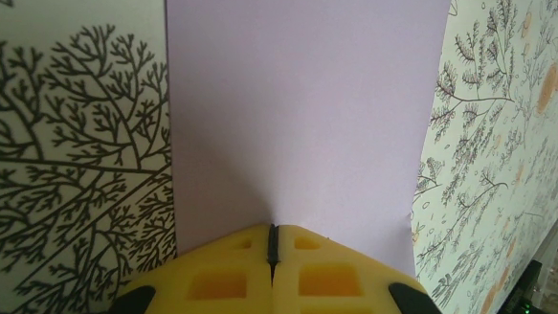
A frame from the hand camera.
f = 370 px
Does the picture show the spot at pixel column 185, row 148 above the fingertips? yes
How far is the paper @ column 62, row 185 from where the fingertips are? 54 mm
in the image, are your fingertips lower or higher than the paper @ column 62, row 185 lower
